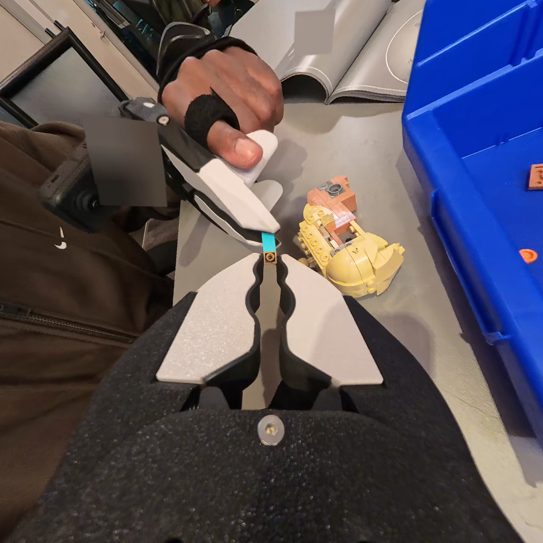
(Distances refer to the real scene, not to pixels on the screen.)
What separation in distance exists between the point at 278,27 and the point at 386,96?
1.196 feet

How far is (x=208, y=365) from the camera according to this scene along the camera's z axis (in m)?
0.067

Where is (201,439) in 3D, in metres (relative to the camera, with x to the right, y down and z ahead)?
(-0.015, 0.035, 0.048)

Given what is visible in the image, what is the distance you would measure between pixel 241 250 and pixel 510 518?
24.6 centimetres

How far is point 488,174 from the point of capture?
0.155m

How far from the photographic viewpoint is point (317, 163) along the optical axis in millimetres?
244

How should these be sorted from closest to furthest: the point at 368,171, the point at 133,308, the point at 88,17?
the point at 368,171, the point at 133,308, the point at 88,17

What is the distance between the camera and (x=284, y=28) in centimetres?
40.8

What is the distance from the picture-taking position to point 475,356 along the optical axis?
12.7 cm

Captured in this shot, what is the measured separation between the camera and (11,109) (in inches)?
21.65

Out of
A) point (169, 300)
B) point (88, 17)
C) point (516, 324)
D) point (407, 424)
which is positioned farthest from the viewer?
point (88, 17)

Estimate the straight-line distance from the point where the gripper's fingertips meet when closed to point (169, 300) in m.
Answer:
0.292

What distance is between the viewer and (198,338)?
2.95 inches

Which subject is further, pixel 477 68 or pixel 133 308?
pixel 133 308

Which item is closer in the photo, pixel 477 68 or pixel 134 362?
pixel 134 362

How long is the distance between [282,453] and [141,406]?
0.036 metres

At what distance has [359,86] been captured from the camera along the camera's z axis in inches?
9.13

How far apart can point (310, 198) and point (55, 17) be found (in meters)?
3.715

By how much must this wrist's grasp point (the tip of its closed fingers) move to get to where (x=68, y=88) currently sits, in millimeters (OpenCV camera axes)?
(-529, -467, 448)

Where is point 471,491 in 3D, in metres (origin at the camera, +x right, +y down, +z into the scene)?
(0.040, 0.044, 0.045)

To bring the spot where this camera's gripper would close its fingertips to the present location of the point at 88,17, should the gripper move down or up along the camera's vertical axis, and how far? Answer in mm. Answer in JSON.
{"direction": "up", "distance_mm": 3071}

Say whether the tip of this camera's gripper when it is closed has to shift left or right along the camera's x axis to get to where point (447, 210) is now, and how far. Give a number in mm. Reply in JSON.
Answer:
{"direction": "right", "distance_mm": 91}

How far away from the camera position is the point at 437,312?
14.3 centimetres

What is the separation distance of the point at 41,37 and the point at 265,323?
3511 mm

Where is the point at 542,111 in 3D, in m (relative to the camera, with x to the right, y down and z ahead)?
(0.167, -0.099, 0.141)

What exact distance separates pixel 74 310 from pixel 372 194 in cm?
32.0

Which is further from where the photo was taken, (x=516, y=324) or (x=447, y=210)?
(x=447, y=210)
